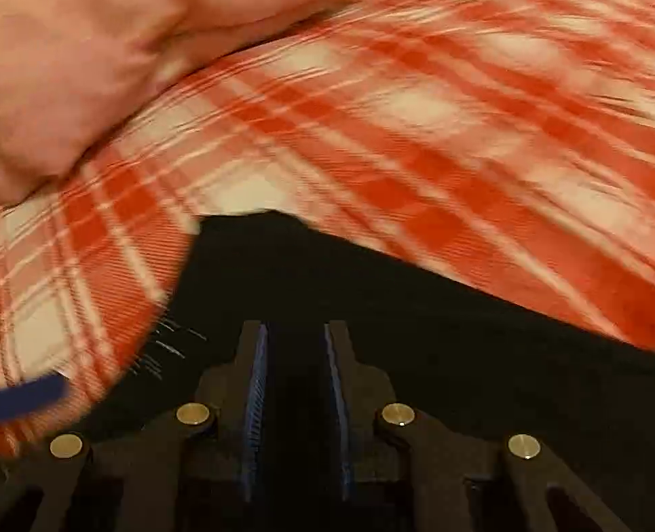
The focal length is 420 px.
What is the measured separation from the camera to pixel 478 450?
0.072 meters

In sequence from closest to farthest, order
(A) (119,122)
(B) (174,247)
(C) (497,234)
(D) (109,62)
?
(C) (497,234) → (B) (174,247) → (D) (109,62) → (A) (119,122)

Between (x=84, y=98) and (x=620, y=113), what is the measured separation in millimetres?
471

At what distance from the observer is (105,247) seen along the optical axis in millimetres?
261

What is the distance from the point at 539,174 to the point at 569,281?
0.089 metres

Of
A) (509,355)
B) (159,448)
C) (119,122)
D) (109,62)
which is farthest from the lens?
(119,122)

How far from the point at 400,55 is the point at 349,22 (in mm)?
141

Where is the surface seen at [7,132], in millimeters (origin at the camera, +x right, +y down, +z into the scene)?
(-272, -108, 265)

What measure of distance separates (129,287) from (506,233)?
0.223 m

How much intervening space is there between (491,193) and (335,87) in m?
0.187

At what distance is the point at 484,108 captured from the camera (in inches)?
12.05

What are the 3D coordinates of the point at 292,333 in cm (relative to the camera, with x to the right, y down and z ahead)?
(-1.4, 2.9, 17.4)

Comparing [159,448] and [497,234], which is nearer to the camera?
[159,448]

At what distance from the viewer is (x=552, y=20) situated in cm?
42.3

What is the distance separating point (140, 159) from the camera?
0.324 meters

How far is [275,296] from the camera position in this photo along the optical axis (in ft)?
0.615

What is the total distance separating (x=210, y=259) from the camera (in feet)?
0.694

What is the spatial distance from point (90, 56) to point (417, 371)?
353 millimetres

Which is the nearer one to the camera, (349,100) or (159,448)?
(159,448)

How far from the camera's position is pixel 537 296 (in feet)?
0.633

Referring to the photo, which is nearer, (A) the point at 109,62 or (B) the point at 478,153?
(B) the point at 478,153

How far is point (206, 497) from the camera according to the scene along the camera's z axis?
65 millimetres

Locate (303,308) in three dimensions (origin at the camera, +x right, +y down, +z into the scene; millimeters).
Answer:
(-10, 18, 180)
